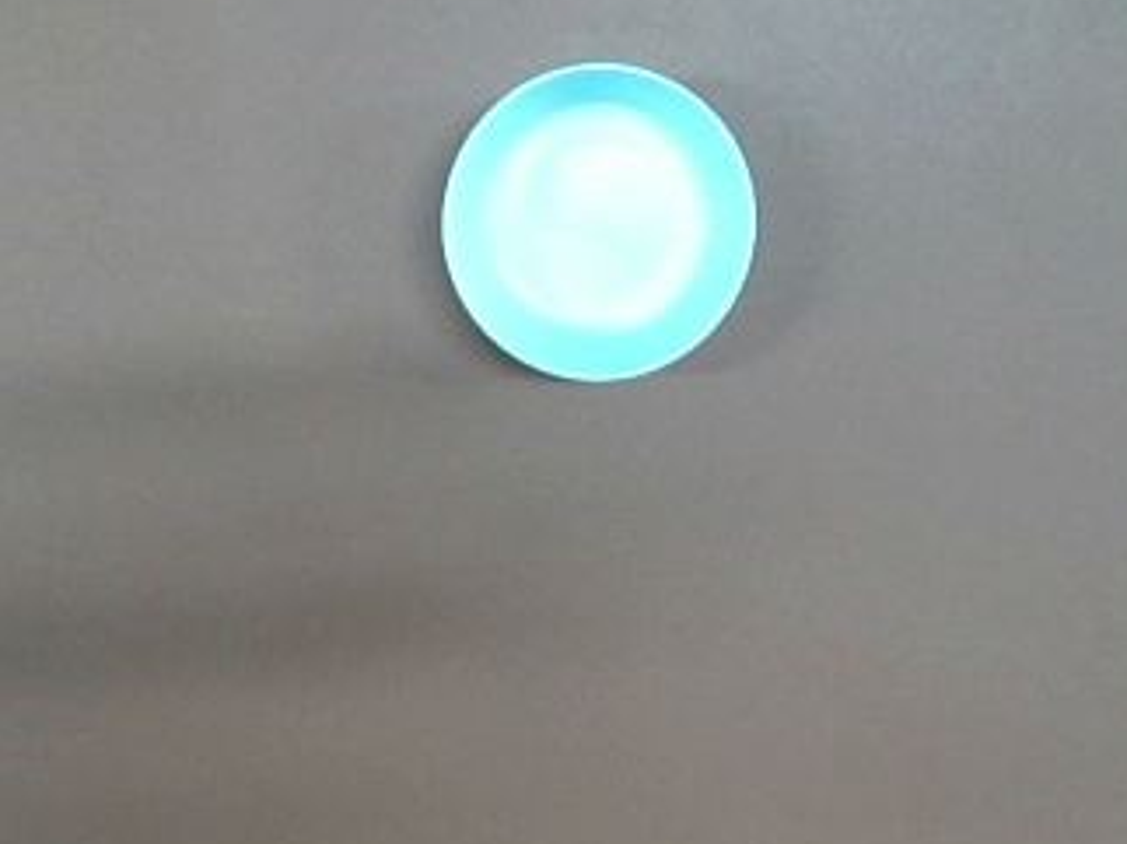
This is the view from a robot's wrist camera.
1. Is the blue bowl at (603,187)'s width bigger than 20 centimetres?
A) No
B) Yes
A
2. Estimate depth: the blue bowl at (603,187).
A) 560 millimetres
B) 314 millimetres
A
